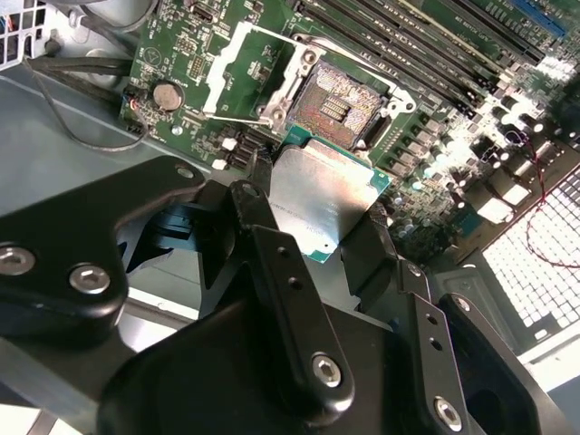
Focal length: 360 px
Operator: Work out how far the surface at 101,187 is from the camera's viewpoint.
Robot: Maybe 8.5cm.
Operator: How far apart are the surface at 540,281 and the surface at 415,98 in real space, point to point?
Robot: My estimate is 15.4cm.
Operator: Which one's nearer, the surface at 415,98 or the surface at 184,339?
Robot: The surface at 184,339.
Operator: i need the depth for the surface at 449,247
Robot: The camera is 31.2cm from the surface at 449,247.
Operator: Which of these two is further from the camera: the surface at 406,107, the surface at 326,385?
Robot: The surface at 406,107.
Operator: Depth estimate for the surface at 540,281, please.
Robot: About 24.2cm.
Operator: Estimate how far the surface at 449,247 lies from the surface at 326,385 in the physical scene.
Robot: It's about 28.4cm.
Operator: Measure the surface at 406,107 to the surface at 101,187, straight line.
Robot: roughly 23.4cm
